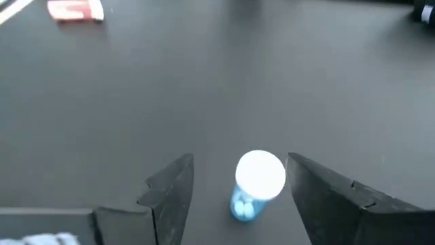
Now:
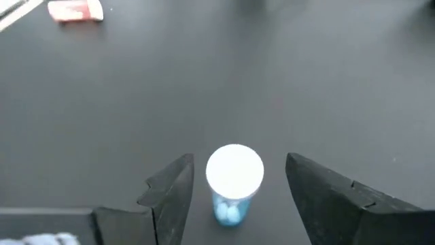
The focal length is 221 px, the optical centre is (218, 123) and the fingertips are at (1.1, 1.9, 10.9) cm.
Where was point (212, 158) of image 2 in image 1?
[241, 163]
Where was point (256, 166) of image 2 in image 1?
[278, 170]
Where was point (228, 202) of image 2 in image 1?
[243, 199]
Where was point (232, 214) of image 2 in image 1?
[247, 210]
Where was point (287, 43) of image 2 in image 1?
[283, 47]
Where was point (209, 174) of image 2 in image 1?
[239, 176]
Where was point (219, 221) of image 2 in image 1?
[236, 216]
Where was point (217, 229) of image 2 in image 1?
[233, 224]
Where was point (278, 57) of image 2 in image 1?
[276, 60]
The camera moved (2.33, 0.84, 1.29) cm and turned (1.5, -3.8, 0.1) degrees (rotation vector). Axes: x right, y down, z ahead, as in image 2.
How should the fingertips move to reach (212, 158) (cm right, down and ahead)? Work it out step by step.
In image 1: (241, 163)
Lens distortion: small
Corrected for the turn = (241, 163) rotated by (-1.5, 3.8, -0.1) degrees = (256, 169)
Disparity in x = 256 − 212 = 44 px
Pixels from centre = 256 − 218 = 38 px
Depth = (focal length × move right − pixels from centre × move ahead) ÷ disparity = (221 × 2.33 − 38 × 1.29) ÷ 44 = (514.93 − 49.02) ÷ 44 = 465.91 ÷ 44 = 10.6 cm
Right of the camera = (x − centre x) × depth ÷ focal length = (212 − 218) × 10.6 ÷ 221 = -0.3 cm
Down from the camera = (y − centre y) × depth ÷ focal length = (158 − 123) × 10.6 ÷ 221 = 1.7 cm
Offset = (right, down, depth) − fingertips = (-0.3, 1.7, 10.6) − (1.1, 1.9, 10.9) = (-1.4, -0.2, -0.3) cm
Would closing now pinch that exact spot? yes
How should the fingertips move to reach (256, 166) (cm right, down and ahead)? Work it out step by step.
In image 1: (278, 170)
Lens distortion: small
Corrected for the turn = (278, 170) rotated by (-1.5, 3.8, -0.1) degrees = (295, 177)
Disparity in x = 295 − 256 = 39 px
Pixels from centre = 295 − 218 = 77 px
Depth = (focal length × move right − pixels from centre × move ahead) ÷ disparity = (221 × 2.33 − 77 × 1.29) ÷ 39 = (514.93 − 99.33) ÷ 39 = 415.6 ÷ 39 = 10.7 cm
Right of the camera = (x − centre x) × depth ÷ focal length = (256 − 218) × 10.7 ÷ 221 = 1.8 cm
Down from the camera = (y − centre y) × depth ÷ focal length = (166 − 123) × 10.7 ÷ 221 = 2.1 cm
Offset = (right, down, depth) − fingertips = (1.8, 2.1, 10.7) − (1.1, 1.9, 10.9) = (0.7, 0.2, -0.2) cm
Would closing now pinch that exact spot? yes
